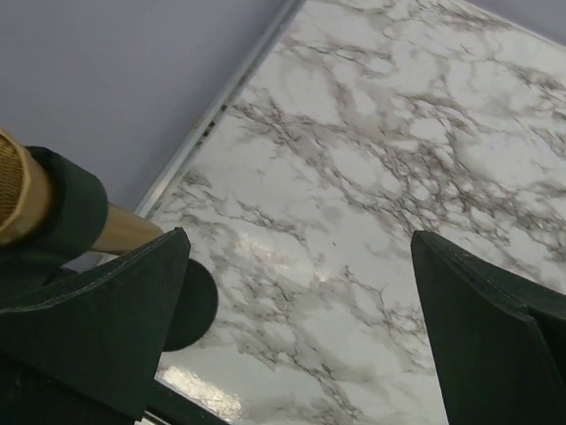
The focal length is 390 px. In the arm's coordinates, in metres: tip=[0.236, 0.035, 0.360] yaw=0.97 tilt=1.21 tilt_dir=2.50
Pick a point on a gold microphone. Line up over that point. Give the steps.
Gold microphone: at (25, 182)
Where the gripper would land: (288, 300)
Offset right in the picture ≈ -0.101 m
Offset up in the picture ≈ 0.019 m
Picture right, in the arm's axes = (cos(yaw), sin(yaw)) = (cos(0.97), sin(0.97)) = (0.565, 0.825)
Picture up, in the arm's axes = (-sin(yaw), cos(yaw)) = (-0.825, 0.565)
Move = offset right × picture right + offset up × picture up = -0.101 × (0.565, 0.825) + 0.019 × (-0.825, 0.565) = (-0.073, -0.073) m
Goal = tip + move = (0.236, 0.035) + (-0.073, -0.073) = (0.163, -0.038) m
Distance to move = √((-0.073)² + (-0.073)²) = 0.103 m
Lined up before the move (within 0.02 m)? 0.103 ≥ 0.02, so no
